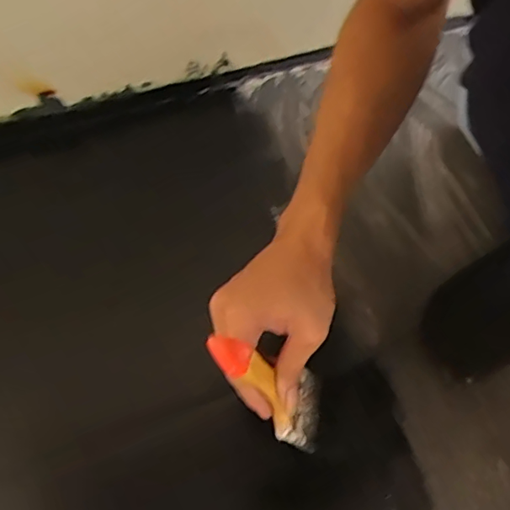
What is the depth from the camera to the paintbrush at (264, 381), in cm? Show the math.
Opposite edges: (216, 335), (311, 453)
Actual span across the view ≈ 11.3 cm
Apparent span = sqrt((311 - 216)^2 + (453 - 335)^2) = 151 px
Focal length ≈ 510 px
Depth = focal length * actual span / apparent span = 510 * 11.3 / 151 = 38.2 cm
